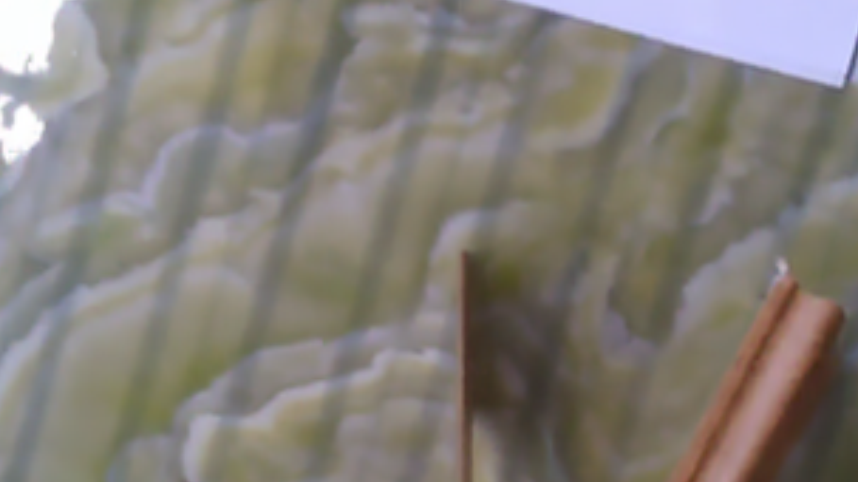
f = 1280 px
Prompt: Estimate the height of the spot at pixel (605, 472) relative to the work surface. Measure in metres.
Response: 0.000 meters.

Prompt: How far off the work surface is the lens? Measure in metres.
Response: 0.531 meters.

